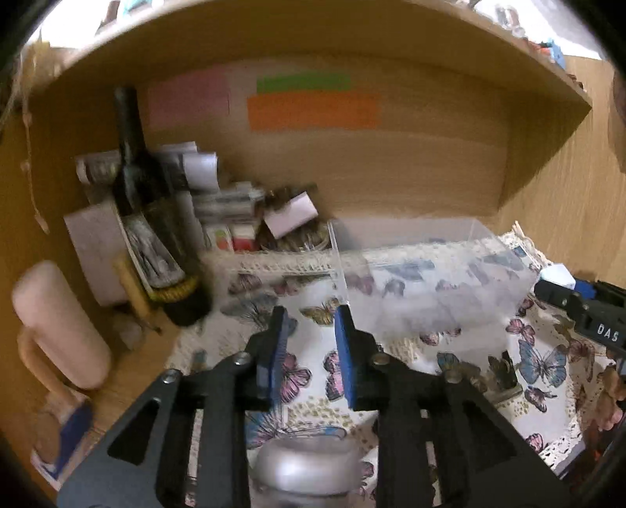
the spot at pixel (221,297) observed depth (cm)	31
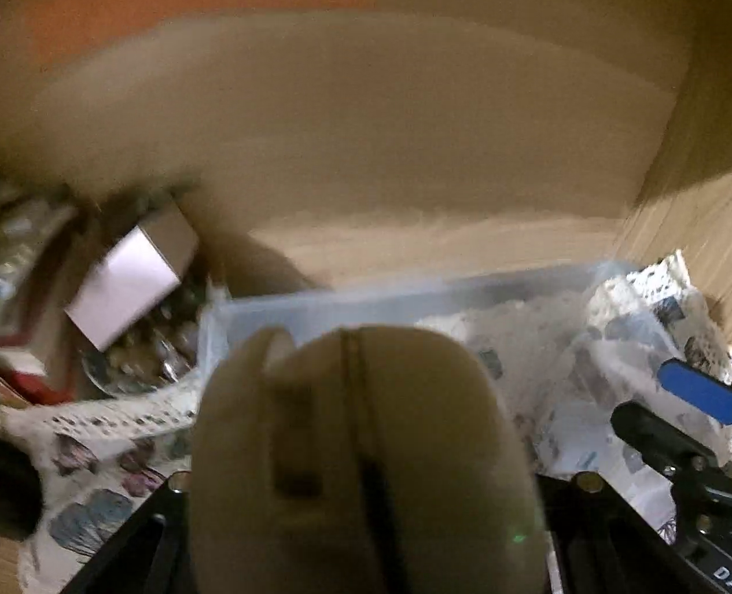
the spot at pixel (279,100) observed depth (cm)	18
